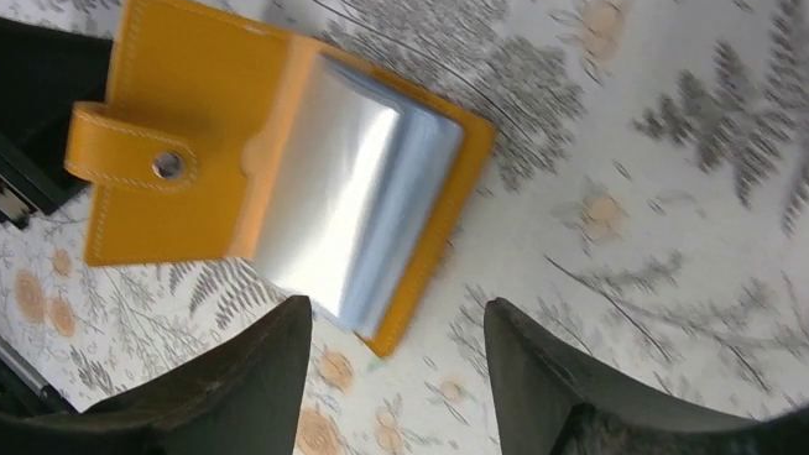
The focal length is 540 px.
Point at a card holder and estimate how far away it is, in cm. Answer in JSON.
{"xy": [265, 153], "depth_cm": 22.6}
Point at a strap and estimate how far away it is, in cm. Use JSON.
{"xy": [115, 147], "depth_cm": 18.2}
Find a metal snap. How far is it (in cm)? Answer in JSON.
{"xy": [166, 166], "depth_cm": 19.6}
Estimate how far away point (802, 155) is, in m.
0.147
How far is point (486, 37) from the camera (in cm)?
18.5
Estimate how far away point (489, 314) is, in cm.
14.4
